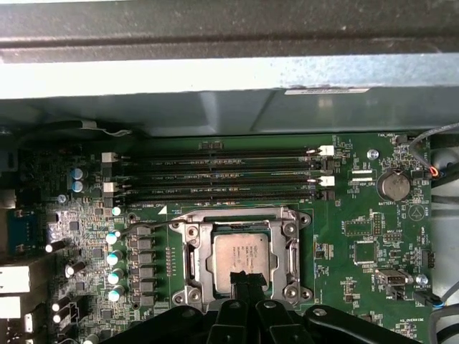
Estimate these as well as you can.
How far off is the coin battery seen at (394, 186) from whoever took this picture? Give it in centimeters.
Looks like 20.2 centimeters.

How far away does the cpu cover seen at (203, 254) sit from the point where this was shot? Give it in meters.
It's about 0.200 meters away.

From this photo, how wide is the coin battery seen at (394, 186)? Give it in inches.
I'd say 1.0 inches.

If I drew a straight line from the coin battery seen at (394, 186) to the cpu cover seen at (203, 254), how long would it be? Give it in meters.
Straight line: 0.145 meters.

